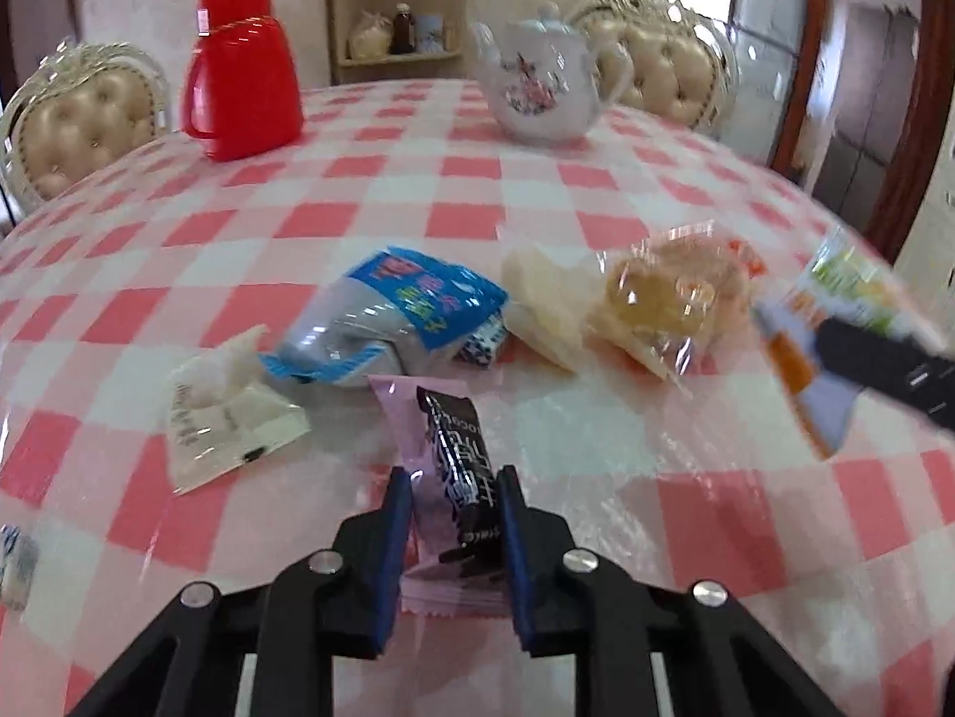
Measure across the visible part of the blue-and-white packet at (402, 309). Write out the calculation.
True span ≈ 9.4 cm
Edges: (284, 334), (503, 289)
Span in the image = sqrt((503 - 284)^2 + (334 - 289)^2) = 224 px
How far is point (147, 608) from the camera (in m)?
0.109
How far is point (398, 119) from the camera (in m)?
0.500
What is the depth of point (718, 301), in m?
0.166
